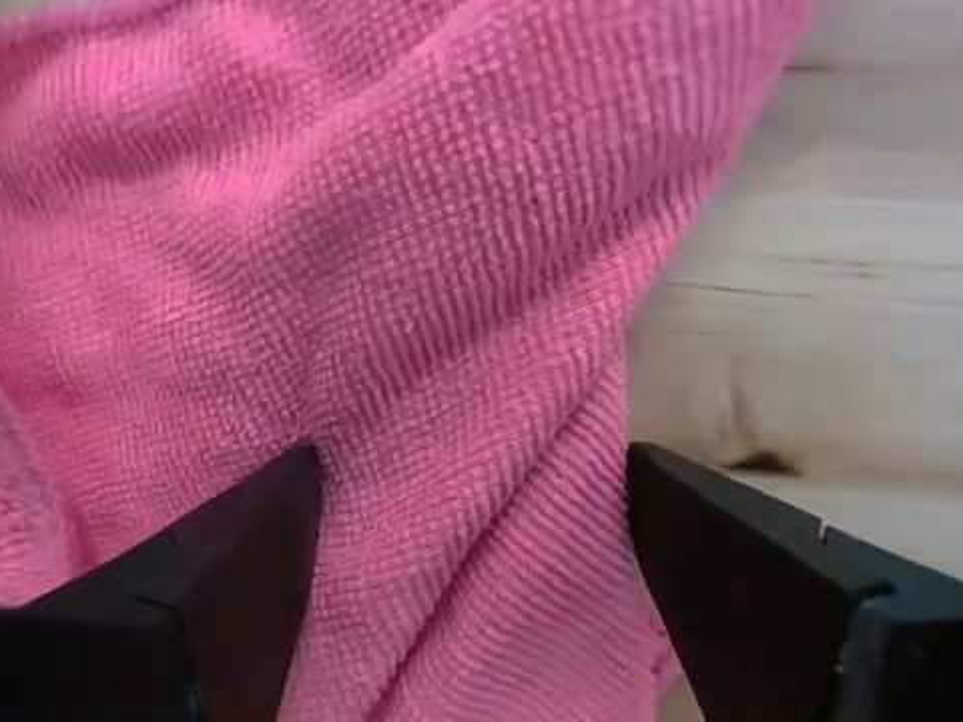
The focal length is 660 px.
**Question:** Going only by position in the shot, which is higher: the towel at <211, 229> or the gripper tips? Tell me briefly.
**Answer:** In the shot, the towel at <211, 229> appears higher than the gripper tips.

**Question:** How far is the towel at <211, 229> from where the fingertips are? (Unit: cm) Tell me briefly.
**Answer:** Looks like 6.0 cm.

